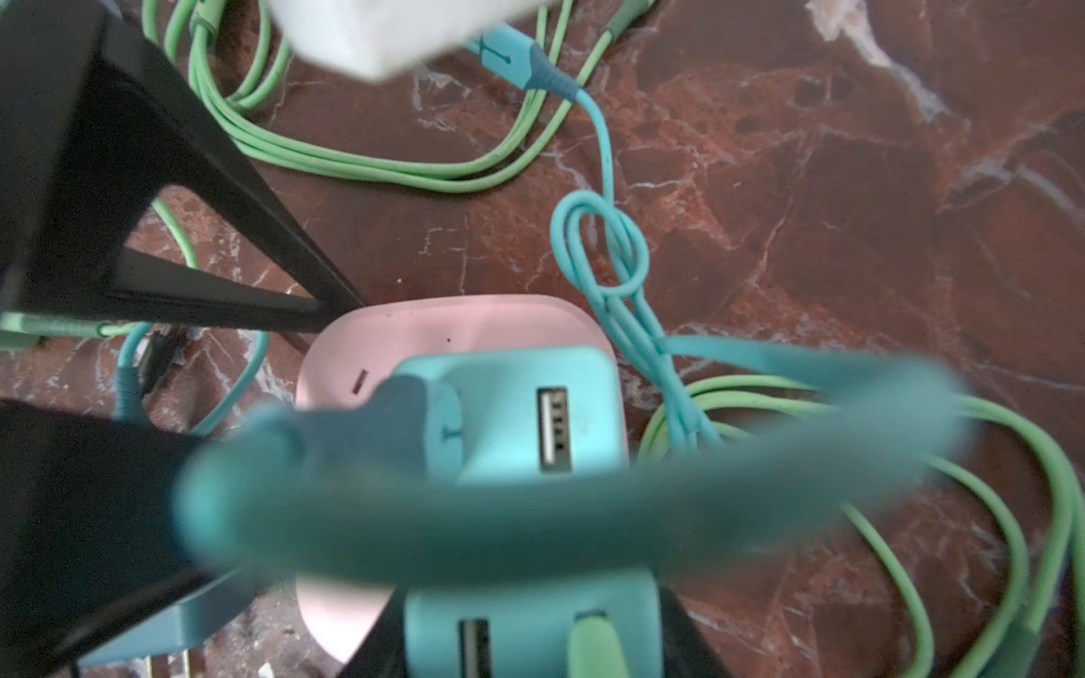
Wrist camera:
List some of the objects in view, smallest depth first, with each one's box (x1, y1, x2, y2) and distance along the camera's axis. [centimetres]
blue power adapter: [396, 347, 663, 678]; 6.3 cm
teal USB cable: [114, 323, 270, 437]; 13.0 cm
teal USB cable: [467, 24, 581, 101]; 14.1 cm
green cable: [189, 0, 614, 193]; 14.9 cm
green cable: [226, 41, 293, 112]; 15.4 cm

